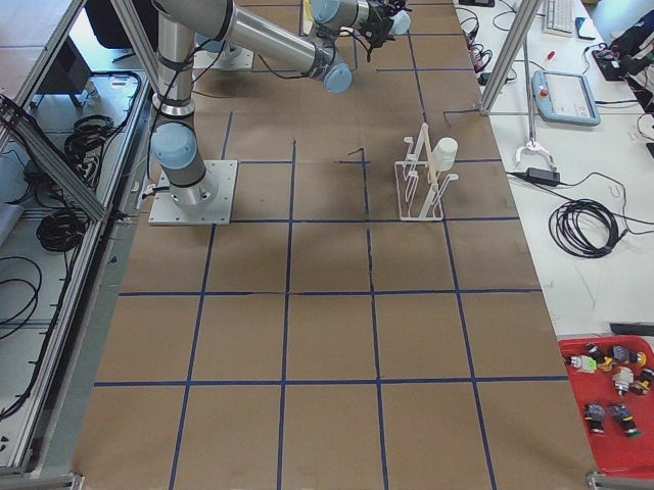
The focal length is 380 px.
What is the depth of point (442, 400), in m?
0.92
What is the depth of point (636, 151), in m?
1.40
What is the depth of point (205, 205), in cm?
119.3
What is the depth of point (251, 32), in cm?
82.4
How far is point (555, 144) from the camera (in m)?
1.43
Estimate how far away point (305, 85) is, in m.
1.49
